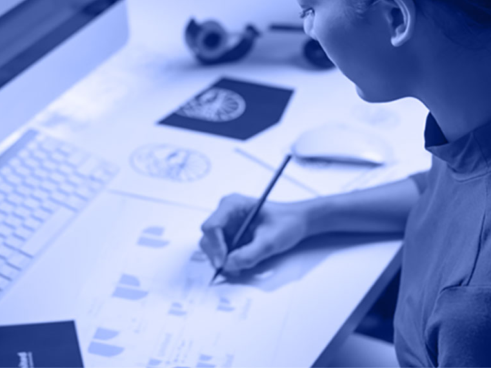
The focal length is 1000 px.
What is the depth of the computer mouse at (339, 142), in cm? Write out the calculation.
Edge pixels: (295, 140), (389, 147)
True span ~ 12.0 cm
Apparent span = sqrt((389 - 295)**2 + (147 - 140)**2) = 94 px
Distance = focal length * true span / apparent span = 1000 * 12.0 / 94 = 127.7 cm
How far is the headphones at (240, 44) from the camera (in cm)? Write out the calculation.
Edge pixels: (185, 41), (322, 49)
True span ~ 21.0 cm
Apparent span = sqrt((322 - 185)**2 + (49 - 41)**2) = 137 px
Distance = focal length * true span / apparent span = 1000 * 21.0 / 137 = 153.3 cm
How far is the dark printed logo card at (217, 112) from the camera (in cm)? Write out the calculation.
Edge pixels: (159, 124), (292, 90)
True span ~ 19.4 cm
Apparent span = sqrt((292 - 159)**2 + (124 - 90)**2) = 137 px
Distance = focal length * true span / apparent span = 1000 * 19.4 / 137 = 141.6 cm
